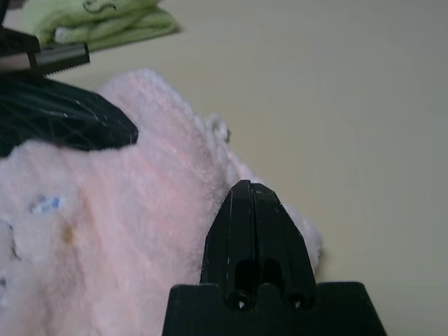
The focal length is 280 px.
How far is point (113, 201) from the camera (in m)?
0.118
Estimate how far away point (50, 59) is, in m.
0.165
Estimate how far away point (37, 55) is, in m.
0.158
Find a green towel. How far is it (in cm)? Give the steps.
Location: (106, 21)
Edge pixels: (22, 25), (178, 25)
Size in the image = 178 - 22 = 156 px
Physical size ≈ 18.8 cm
Depth = focal length × physical size / size in the image = 280 × 18.8 / 156 = 33.7 cm
